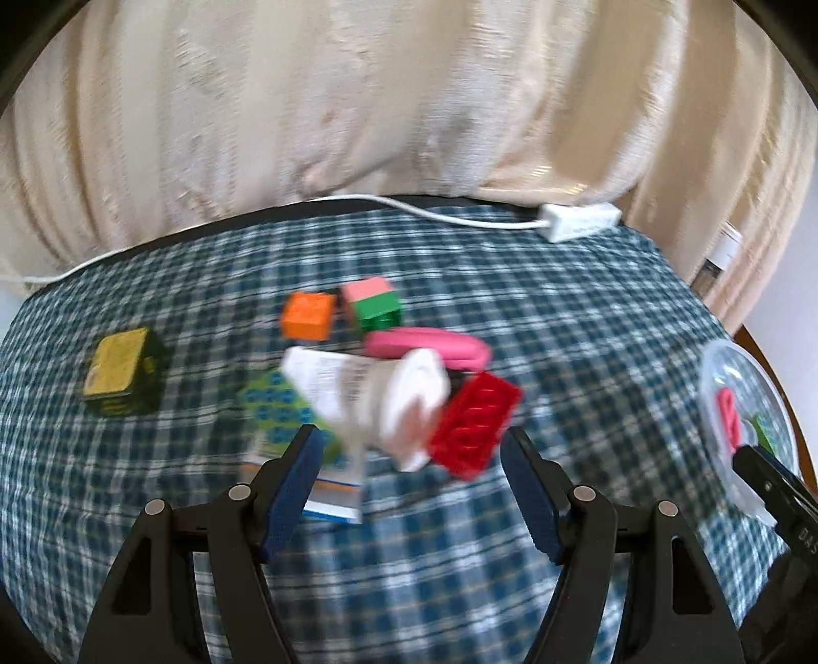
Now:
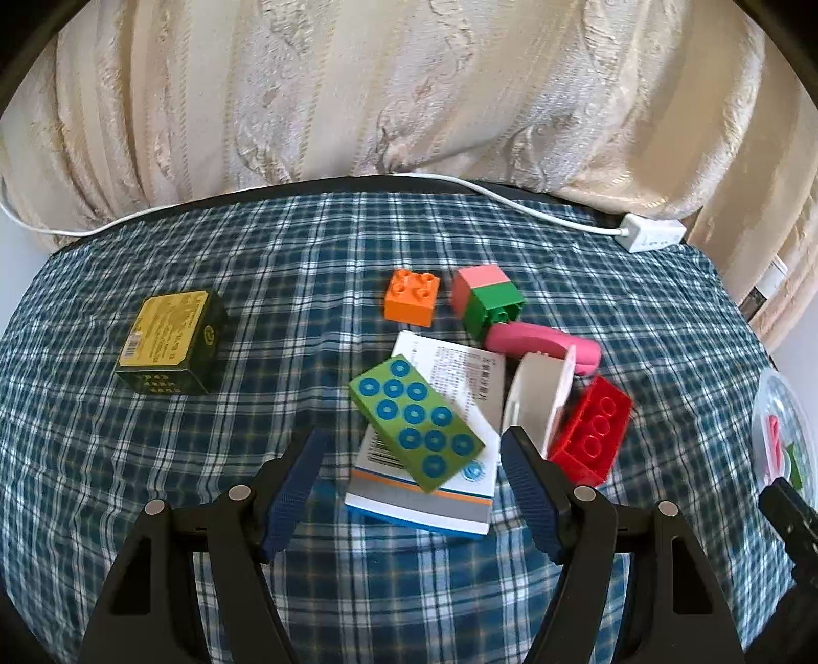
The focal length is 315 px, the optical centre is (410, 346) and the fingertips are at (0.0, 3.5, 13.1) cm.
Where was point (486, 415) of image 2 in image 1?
[356, 413]
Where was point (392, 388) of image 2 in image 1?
[268, 395]
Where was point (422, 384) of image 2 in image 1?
[293, 390]
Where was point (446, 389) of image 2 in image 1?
[320, 394]
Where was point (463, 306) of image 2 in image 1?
[353, 318]
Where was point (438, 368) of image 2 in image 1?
[317, 376]
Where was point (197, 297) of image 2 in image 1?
[139, 333]
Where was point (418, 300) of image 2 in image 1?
[310, 318]
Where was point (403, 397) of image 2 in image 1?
[276, 402]
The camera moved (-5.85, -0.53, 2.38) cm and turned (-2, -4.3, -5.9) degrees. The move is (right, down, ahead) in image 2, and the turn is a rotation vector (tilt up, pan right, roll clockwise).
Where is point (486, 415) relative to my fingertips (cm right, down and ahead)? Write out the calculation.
Match in image 1: (356, 413)
Lens distortion: small
With the camera's turn undone = (356, 413) rotated by (2, 4.3, 5.9) degrees = (374, 396)
Parallax in x = 374 − 486 = -112 px
Pixels from centre = 374 − 410 = -36 px
Depth = (focal length × move right − pixels from centre × move ahead) ÷ parallax = (315 × (-5.85) − (-36) × 2.38) ÷ (-112) = (-1842.75 − (-85.68)) ÷ (-112) = -1757.07 ÷ (-112) = 15.7 cm
Right of the camera ≈ 3.9 cm
Down from the camera ≈ 3.5 cm
From the fingertips = (right, down, depth) − fingertips = (3.9, 3.5, 15.7) − (0.0, 3.5, 13.1) = (3.9, 0.0, 2.6) cm
Between the fingers? no
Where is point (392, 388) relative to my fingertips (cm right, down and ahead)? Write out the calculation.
Match in image 1: (268, 395)
Lens distortion: too large to triangulate
Depth ≈ 13.9 cm
Right of the camera = (x − centre x) × depth ÷ focal length = (392 − 410) × 13.9 ÷ 315 = -0.8 cm
Down from the camera = (y − centre y) × depth ÷ focal length = (388 − 346) × 13.9 ÷ 315 = 1.9 cm
From the fingertips = (right, down, depth) − fingertips = (-0.8, 1.9, 13.9) − (0.0, 3.5, 13.1) = (-0.8, -1.6, 0.8) cm
Between the fingers? maybe
